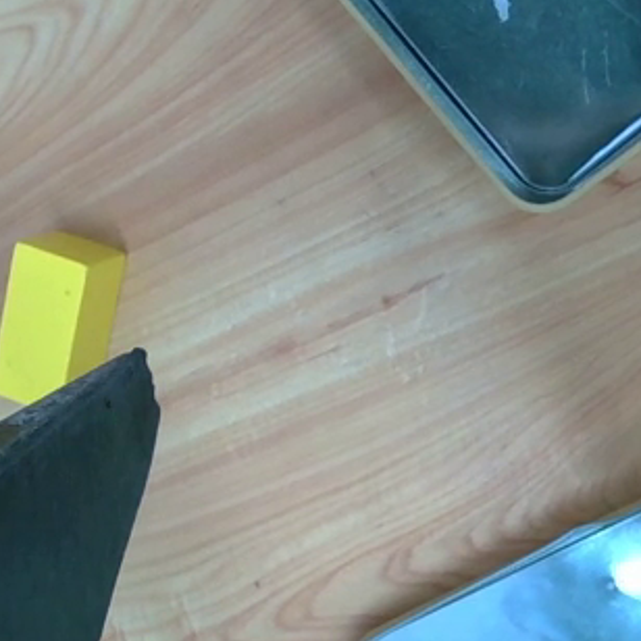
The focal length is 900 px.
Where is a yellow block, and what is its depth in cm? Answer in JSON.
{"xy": [65, 277], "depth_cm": 26.8}
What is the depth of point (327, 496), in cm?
29.2
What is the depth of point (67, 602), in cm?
11.1
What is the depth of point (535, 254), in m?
0.266
